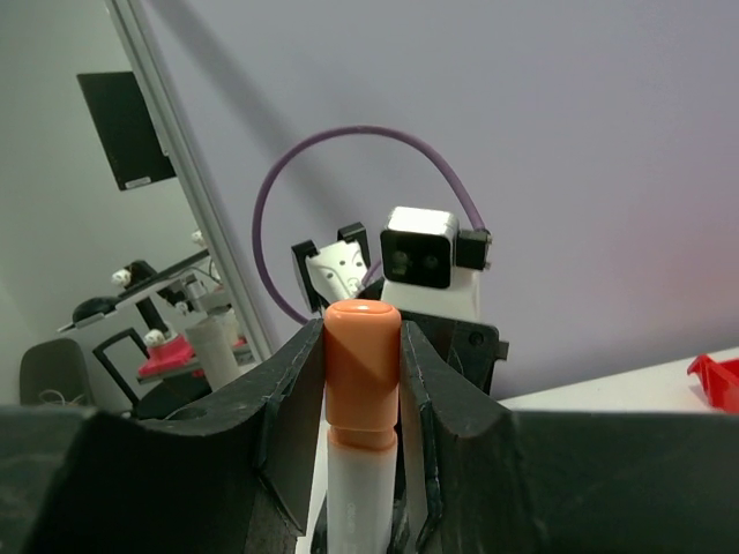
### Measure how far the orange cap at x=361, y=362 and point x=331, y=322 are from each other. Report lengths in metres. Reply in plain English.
A string stretched from the orange cap at x=361, y=362 to point x=331, y=322 would measure 0.015 m.

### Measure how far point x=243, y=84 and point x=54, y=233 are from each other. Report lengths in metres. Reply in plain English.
A string stretched from point x=243, y=84 to point x=54, y=233 would measure 2.186 m.

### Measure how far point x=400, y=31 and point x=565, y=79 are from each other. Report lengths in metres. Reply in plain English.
A string stretched from point x=400, y=31 to point x=565, y=79 would measure 0.261 m.

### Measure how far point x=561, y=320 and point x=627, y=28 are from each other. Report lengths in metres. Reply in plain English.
A string stretched from point x=561, y=320 to point x=627, y=28 would measure 0.458 m.

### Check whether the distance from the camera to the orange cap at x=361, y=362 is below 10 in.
yes

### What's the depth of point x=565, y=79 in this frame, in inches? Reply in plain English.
Point x=565, y=79 appears at a camera distance of 26.6 in.

